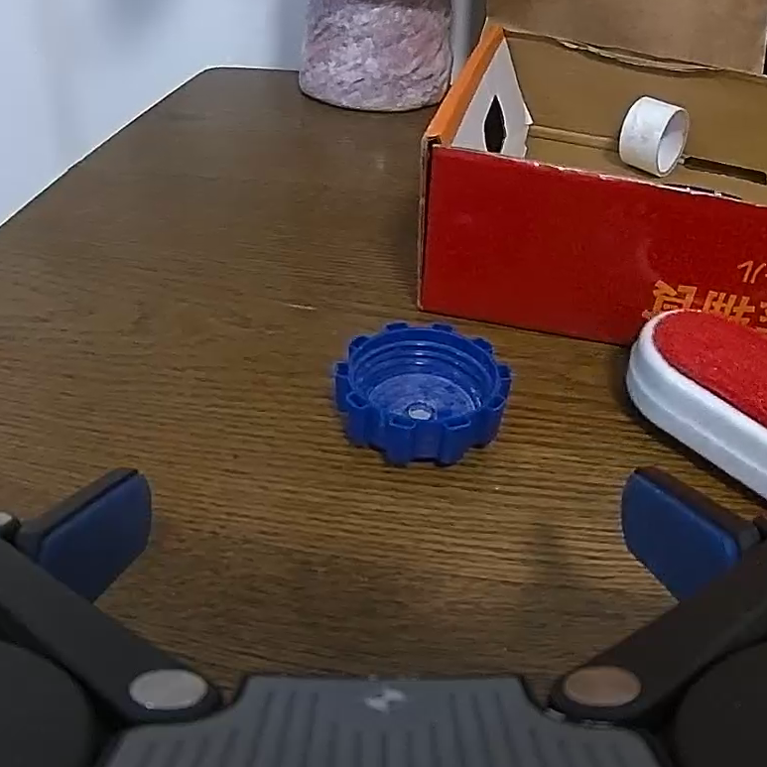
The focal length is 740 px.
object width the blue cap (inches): 2.1
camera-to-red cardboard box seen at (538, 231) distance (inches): 10.2
